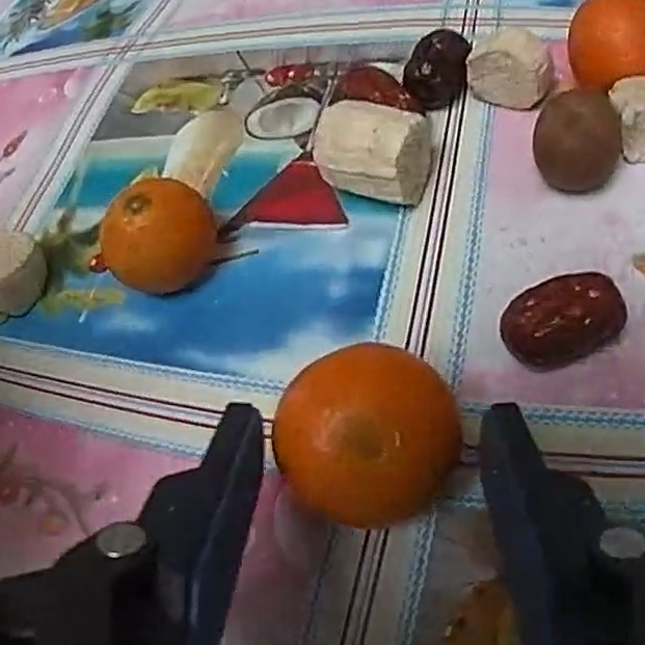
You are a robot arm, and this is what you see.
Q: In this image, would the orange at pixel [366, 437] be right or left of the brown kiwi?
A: Left.
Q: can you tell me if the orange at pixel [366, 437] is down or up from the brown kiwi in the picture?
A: Down.
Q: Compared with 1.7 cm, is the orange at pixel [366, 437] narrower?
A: No.
